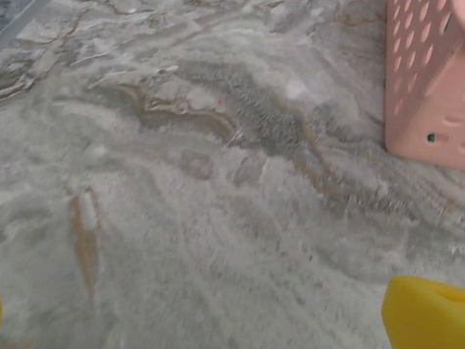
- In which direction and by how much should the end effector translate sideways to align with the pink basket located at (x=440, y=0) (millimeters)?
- Something like 99 millimeters to the right.
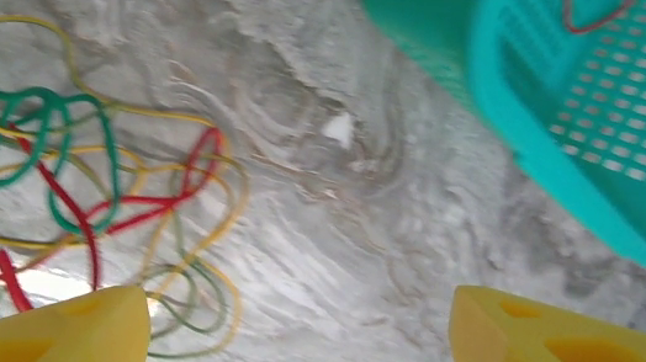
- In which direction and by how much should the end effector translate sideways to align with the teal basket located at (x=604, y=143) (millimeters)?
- Something like 207 millimeters to the right.
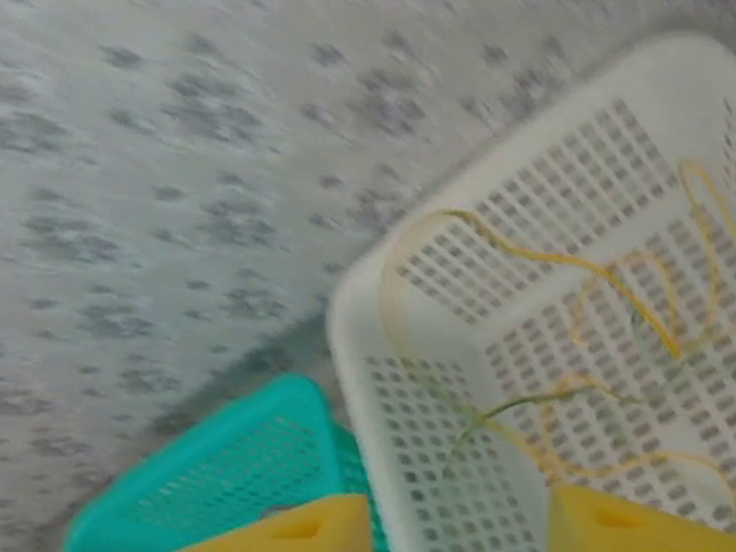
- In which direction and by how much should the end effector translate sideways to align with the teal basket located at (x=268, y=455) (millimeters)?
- Something like 127 millimeters to the left.
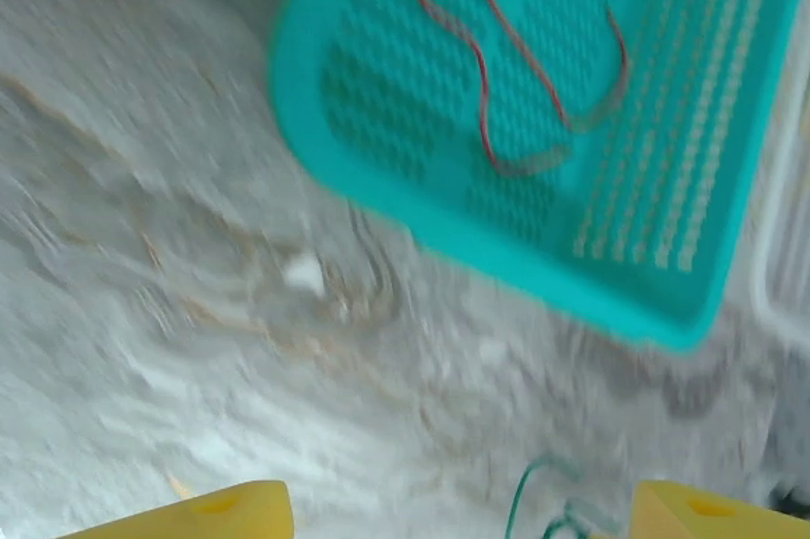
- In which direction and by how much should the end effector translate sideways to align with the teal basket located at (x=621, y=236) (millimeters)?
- Something like 100 millimeters to the right.
